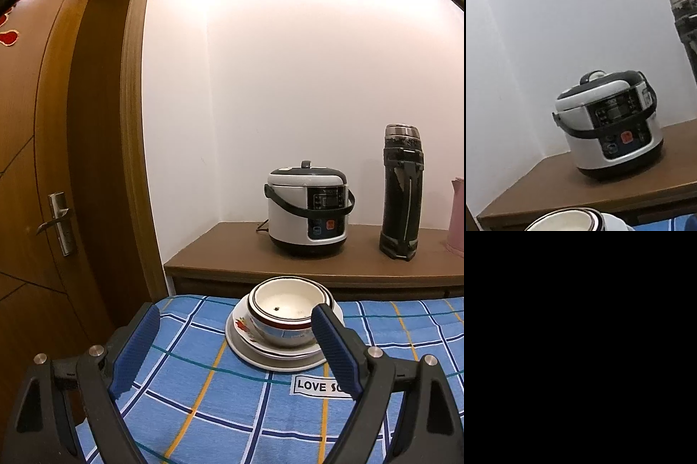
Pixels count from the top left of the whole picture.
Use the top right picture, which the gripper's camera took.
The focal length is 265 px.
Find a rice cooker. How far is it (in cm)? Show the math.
Location: (608, 130)
Opposite edges: (588, 73), (635, 170)
Span in the image = √((635 − 588)² + (170 − 73)²) = 108 px
Physical span ≈ 22.4 cm
Distance = focal length × physical span ÷ span in the image = 265 × 22.4 ÷ 108 = 55.0 cm
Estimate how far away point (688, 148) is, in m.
0.557
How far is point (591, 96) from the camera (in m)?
0.500
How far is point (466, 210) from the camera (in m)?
0.576
